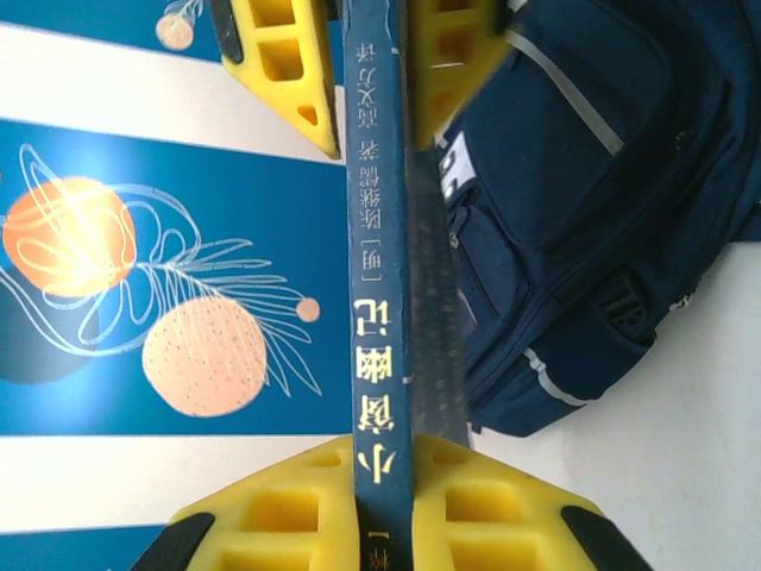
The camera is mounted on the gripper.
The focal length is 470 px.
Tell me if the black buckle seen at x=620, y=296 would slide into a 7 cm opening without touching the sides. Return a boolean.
True
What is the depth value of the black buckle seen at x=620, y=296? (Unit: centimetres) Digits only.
32.6
